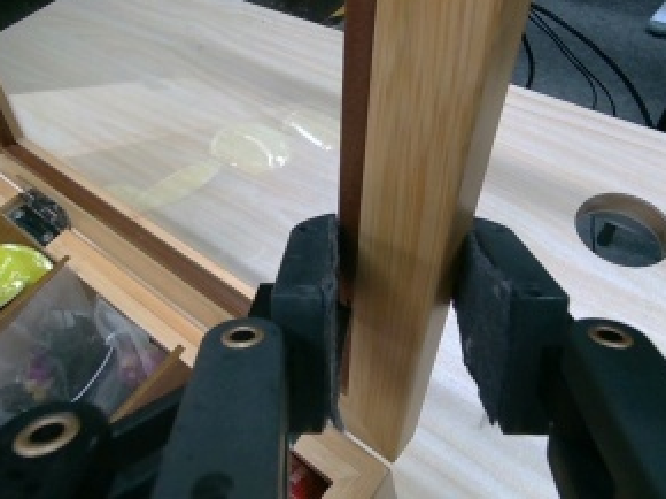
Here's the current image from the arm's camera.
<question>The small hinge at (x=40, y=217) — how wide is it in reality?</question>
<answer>Roughly 17 millimeters.</answer>
